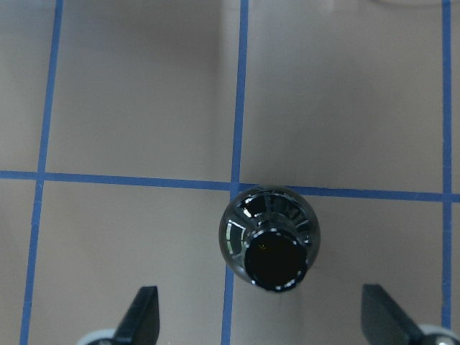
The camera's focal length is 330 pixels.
- How distant is the loose bottle @ x=274, y=240 from the gripper fingertips? Round it. Tell me briefly.
- Something like 4cm.
